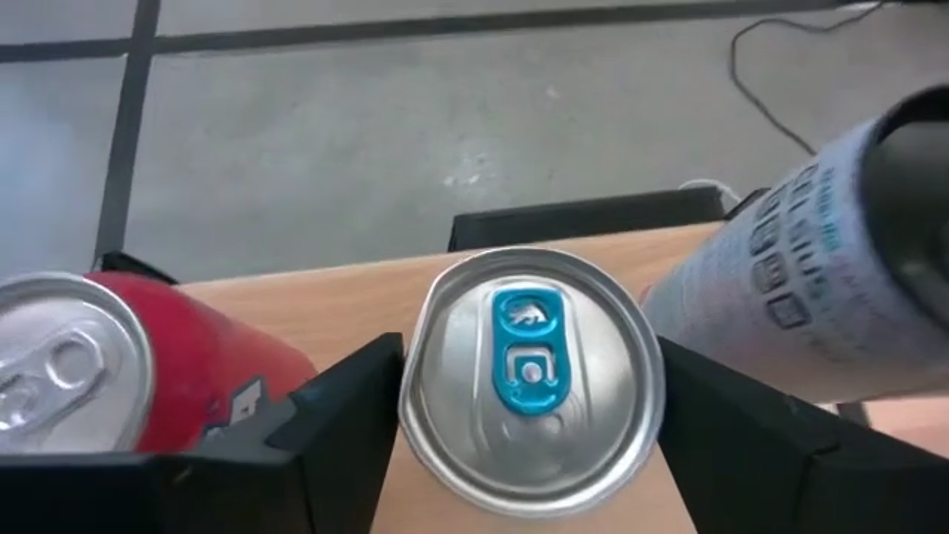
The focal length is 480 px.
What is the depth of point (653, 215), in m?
0.881
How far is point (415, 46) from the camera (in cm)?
154.5
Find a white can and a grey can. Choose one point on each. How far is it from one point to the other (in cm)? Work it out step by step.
White can: pixel (789, 301), depth: about 10.1 cm
Grey can: pixel (531, 399), depth: about 9.0 cm
Offset in the image plane: about 5.9 cm
Depth offset = 10.1 - 9.0 = 1.1 cm
Straight-line distance = sqrt(offset in the image plane^2 + depth offset^2) = sqrt(5.9^2 + 1.1^2) = 6.0 cm
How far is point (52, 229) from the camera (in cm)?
130.0
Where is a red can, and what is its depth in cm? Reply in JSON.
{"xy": [137, 371], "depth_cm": 10.3}
